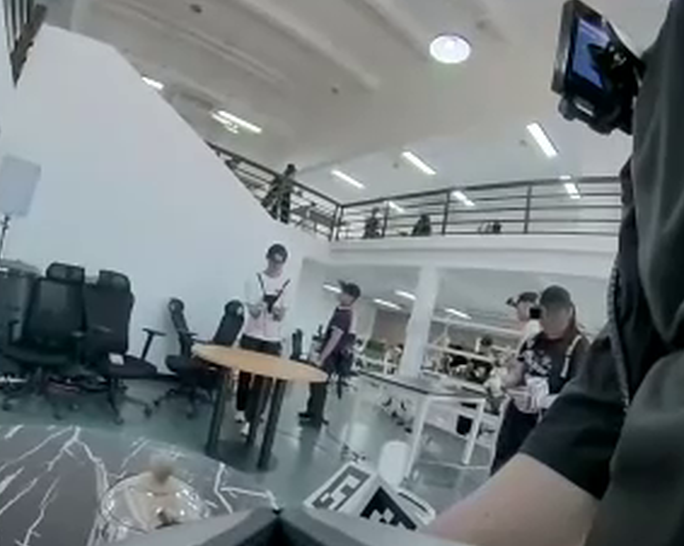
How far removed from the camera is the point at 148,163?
3.638 m

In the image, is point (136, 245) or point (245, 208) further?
point (245, 208)

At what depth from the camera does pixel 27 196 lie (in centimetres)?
200.4

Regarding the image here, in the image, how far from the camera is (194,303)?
3.979m

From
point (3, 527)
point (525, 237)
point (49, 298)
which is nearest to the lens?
point (3, 527)

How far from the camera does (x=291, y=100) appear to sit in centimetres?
751.5

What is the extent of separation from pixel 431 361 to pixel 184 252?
156.51 inches

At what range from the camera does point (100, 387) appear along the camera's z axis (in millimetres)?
2710

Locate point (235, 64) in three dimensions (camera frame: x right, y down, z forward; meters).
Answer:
(-1.889, -4.088, 6.503)

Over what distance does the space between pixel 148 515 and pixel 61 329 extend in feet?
9.910

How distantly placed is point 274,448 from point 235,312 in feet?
4.977

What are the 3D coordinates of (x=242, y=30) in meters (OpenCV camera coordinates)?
(-1.544, -4.276, 5.744)

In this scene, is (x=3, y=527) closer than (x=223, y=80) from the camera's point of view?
Yes

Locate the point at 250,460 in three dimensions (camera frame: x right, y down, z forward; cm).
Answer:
(-63.6, 134.8, 233.5)

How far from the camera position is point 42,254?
2795mm

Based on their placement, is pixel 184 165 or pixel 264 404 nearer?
pixel 264 404

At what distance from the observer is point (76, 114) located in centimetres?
310.9

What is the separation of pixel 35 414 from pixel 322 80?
7.067m

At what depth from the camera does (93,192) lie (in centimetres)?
319.0

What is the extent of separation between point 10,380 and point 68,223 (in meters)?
1.640

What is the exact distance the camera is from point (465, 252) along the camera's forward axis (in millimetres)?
4946

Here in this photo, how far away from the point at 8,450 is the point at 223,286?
396.2 cm

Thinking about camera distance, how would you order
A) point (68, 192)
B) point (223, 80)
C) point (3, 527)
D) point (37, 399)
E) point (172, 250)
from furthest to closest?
point (223, 80)
point (172, 250)
point (68, 192)
point (37, 399)
point (3, 527)
